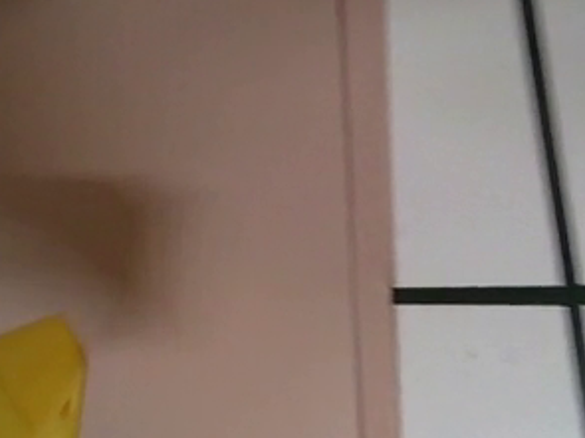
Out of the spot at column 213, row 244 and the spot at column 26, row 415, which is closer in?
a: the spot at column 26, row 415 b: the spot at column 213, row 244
a
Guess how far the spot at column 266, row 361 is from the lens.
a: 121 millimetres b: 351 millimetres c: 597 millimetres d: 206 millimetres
d
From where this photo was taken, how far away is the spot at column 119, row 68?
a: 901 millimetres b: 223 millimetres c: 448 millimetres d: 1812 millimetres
b
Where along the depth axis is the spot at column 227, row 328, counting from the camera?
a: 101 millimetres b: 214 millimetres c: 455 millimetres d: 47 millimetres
b
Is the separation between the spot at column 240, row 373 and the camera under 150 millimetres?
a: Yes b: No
b
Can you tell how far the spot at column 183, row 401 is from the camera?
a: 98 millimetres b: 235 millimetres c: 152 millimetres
b
